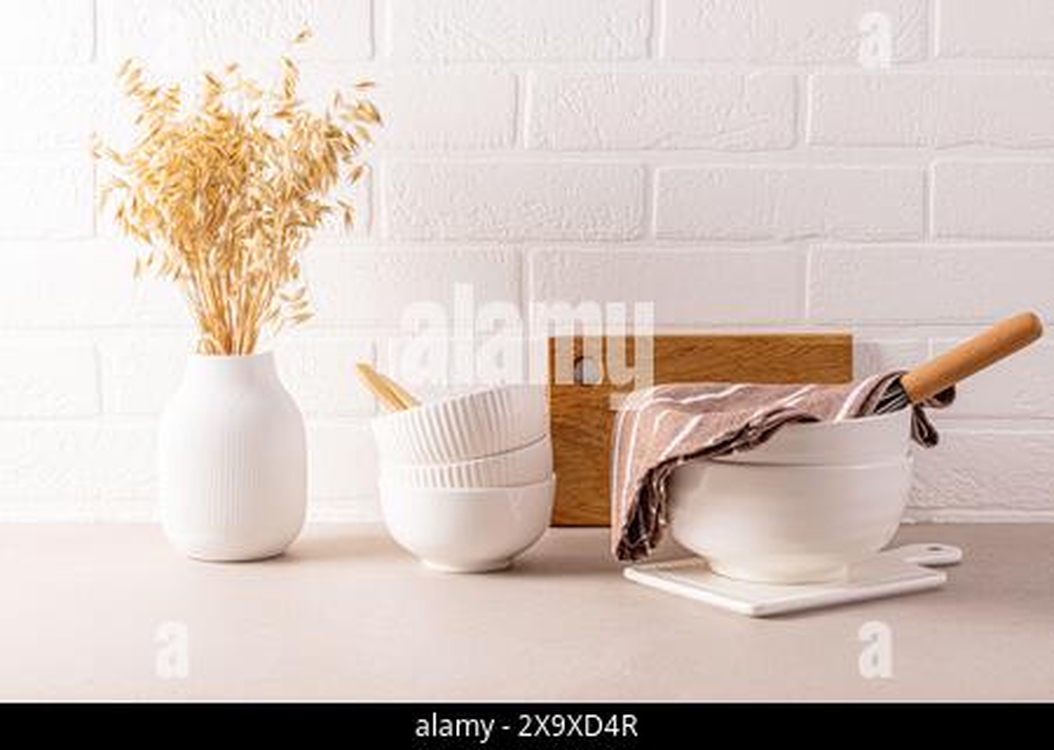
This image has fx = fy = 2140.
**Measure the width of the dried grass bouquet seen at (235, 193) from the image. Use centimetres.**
23.5 centimetres

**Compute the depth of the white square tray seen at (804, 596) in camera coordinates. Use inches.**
68.9 inches

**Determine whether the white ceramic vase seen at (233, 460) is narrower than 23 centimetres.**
yes

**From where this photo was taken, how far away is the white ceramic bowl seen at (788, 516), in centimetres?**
174.9 centimetres

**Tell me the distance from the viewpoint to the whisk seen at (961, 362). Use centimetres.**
174.4 centimetres

